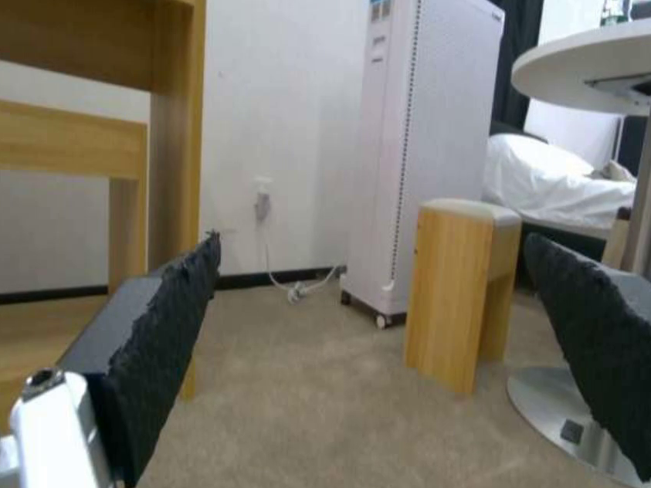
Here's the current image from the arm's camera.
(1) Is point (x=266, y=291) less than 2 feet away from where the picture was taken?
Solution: no
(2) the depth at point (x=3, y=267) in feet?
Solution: 3.9 feet
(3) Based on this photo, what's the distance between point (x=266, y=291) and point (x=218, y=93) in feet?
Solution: 2.1 feet
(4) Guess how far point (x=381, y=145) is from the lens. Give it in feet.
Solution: 4.7 feet
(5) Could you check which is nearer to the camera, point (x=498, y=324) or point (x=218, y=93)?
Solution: point (x=498, y=324)
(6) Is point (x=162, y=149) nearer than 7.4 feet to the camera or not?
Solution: yes
